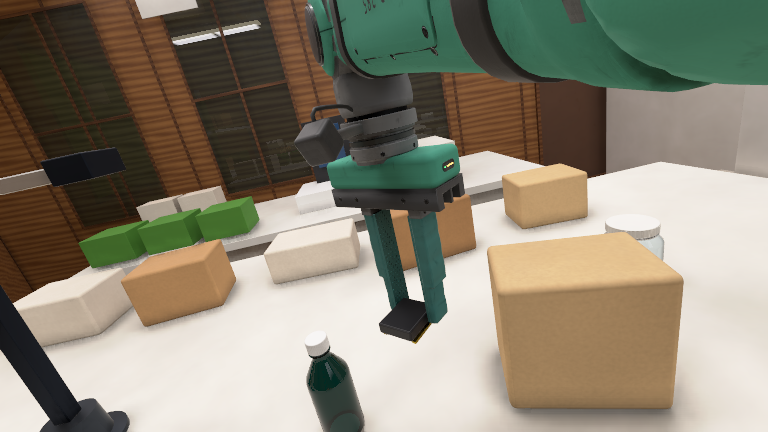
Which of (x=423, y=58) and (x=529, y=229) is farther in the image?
(x=529, y=229)

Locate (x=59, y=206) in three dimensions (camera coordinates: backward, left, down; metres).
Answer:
(-2.868, 2.823, -0.083)

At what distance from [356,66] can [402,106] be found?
0.223 ft

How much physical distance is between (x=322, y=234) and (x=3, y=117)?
3.454 m

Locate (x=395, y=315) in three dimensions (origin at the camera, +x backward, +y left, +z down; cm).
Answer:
(-34.8, -1.2, 10.5)

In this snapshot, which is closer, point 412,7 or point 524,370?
point 412,7

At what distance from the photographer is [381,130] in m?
0.270

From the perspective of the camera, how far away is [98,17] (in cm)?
250.6

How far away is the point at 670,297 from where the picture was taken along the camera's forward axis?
0.334m

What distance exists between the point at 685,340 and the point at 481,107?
2.823m

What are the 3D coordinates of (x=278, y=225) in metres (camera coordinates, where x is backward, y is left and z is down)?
(-1.681, 0.538, 0.048)

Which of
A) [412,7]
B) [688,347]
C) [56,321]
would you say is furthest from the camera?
[56,321]

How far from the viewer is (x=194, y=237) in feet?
5.416

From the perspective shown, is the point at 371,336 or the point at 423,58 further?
the point at 371,336

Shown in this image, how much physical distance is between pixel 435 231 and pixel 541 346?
200mm

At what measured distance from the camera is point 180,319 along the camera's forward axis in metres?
0.835

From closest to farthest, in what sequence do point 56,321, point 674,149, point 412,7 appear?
point 412,7 → point 56,321 → point 674,149

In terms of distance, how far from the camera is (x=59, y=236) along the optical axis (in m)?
2.954

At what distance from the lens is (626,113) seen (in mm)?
2763

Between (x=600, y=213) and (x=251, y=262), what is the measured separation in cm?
107.0

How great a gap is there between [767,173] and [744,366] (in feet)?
7.039

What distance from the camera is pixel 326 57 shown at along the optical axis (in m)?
0.260

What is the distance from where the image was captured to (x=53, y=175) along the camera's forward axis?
1.201 feet
